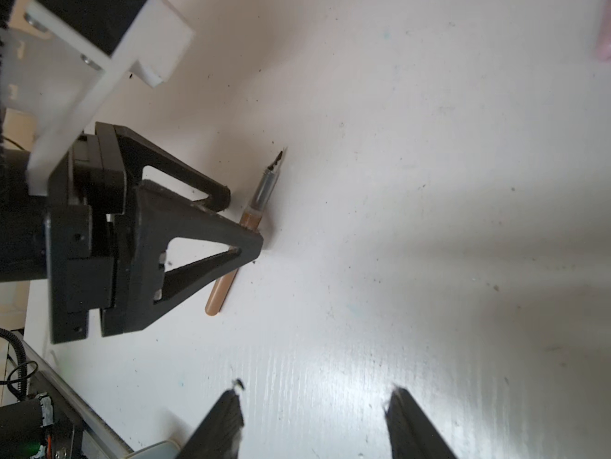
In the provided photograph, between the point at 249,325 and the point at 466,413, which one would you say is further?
the point at 249,325

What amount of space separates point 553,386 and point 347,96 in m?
0.156

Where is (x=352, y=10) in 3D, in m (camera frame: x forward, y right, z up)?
(0.180, 0.028, 0.119)

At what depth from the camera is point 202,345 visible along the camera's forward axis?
242 millimetres

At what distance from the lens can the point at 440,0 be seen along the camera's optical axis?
5.83 inches

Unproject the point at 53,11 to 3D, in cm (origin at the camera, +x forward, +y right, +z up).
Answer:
(10.5, -8.3, 6.7)

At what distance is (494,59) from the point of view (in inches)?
5.14

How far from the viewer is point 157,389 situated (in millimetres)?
277

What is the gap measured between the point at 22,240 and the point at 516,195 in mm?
202

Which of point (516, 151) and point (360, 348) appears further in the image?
point (360, 348)

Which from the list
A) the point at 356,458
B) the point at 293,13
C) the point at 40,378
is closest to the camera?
the point at 356,458

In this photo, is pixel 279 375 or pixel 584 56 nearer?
pixel 584 56

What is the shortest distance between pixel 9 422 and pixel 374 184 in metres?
0.500

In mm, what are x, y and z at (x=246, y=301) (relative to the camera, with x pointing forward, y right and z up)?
(215, -40, -46)

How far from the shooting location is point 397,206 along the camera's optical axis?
15.2 centimetres

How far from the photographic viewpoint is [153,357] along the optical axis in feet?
0.939

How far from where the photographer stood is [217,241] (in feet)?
0.549

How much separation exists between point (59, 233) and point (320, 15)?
18.0 cm

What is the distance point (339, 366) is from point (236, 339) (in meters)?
0.085

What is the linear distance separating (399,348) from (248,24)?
240 mm

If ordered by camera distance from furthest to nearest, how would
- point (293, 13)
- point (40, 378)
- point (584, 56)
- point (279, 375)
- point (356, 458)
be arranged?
point (40, 378) → point (293, 13) → point (279, 375) → point (356, 458) → point (584, 56)

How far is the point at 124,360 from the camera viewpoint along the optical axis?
322 mm

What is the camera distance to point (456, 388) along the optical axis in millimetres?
129
